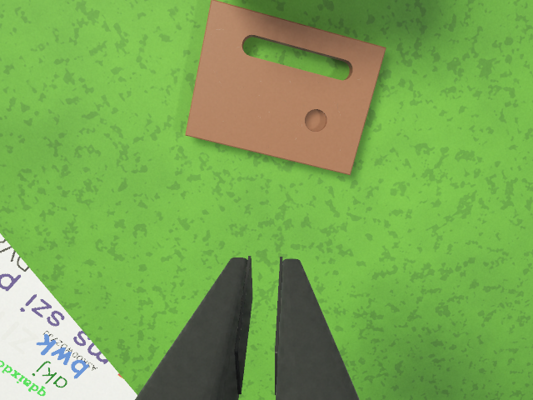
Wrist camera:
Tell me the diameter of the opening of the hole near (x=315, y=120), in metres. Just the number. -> 0.01
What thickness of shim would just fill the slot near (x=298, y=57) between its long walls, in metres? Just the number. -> 0.01
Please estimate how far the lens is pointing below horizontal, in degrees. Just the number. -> 76
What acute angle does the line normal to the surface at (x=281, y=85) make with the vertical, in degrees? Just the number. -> 0
